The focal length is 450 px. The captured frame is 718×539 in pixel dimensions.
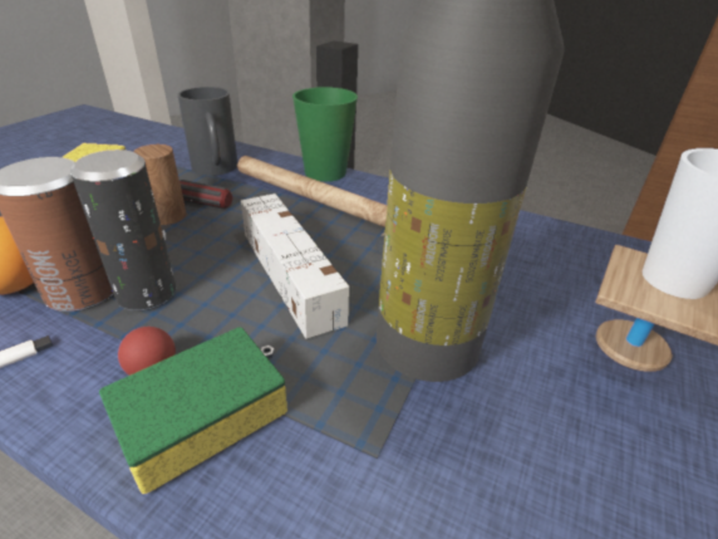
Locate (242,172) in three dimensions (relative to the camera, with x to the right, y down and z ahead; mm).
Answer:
(-165, -137, 642)

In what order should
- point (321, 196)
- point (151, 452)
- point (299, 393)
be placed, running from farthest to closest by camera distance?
point (321, 196), point (299, 393), point (151, 452)

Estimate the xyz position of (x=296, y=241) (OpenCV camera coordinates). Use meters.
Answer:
(-0.059, -0.026, 0.427)

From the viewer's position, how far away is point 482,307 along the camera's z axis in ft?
1.05

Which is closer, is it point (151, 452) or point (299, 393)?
point (151, 452)

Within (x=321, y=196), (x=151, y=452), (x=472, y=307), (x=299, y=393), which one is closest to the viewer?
(x=151, y=452)

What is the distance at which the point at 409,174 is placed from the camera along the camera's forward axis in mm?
272

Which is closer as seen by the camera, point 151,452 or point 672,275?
point 151,452

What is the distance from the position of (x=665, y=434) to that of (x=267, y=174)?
1.657 feet

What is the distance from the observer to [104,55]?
1.68 metres

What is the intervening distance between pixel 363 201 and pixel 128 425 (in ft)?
1.16

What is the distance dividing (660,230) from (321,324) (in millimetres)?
269

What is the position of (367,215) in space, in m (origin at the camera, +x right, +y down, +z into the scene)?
(0.009, -0.064, 0.538)

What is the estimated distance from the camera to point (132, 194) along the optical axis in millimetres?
346

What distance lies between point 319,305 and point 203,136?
36.3 cm

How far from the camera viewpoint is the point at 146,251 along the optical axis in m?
0.38

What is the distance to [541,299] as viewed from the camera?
0.45 metres

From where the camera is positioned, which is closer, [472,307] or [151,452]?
[151,452]

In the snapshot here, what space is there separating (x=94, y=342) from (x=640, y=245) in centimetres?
57.8

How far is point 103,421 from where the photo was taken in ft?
1.04

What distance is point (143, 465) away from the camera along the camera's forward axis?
26.0cm

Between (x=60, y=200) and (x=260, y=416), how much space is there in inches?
8.99

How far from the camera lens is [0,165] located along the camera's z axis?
0.65 metres
